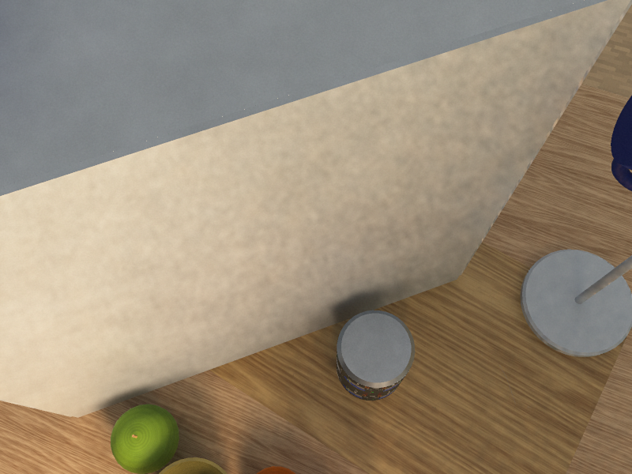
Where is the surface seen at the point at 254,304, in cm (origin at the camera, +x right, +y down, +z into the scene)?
(-5.2, 5.8, 52.5)

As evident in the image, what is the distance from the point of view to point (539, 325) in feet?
2.223

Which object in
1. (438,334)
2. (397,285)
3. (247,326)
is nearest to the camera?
(247,326)

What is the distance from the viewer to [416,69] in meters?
0.285

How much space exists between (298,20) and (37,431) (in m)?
0.570

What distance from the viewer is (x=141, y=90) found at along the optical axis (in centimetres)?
27.8

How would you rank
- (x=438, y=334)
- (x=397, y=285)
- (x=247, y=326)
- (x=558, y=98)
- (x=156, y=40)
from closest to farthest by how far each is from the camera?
(x=156, y=40) < (x=558, y=98) < (x=247, y=326) < (x=397, y=285) < (x=438, y=334)

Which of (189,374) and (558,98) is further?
(189,374)

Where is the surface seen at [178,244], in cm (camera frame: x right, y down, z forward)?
(-8.2, 0.4, 36.5)

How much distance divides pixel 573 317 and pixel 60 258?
0.556 meters

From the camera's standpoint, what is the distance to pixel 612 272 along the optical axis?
59.4 centimetres

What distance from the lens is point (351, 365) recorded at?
22.52 inches

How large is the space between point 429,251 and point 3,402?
0.493 metres

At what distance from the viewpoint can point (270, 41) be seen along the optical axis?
0.938 ft

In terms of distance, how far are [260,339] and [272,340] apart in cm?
2.6

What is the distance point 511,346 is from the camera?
0.684 m

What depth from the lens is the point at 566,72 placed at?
341 mm

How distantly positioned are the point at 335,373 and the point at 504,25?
1.542 feet

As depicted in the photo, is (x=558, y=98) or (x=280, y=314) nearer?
(x=558, y=98)

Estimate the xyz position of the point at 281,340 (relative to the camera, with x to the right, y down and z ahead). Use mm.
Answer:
(-38, 114, 678)

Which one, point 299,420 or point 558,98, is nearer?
point 558,98

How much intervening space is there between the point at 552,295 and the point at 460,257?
0.140 metres

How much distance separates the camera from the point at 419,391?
669mm
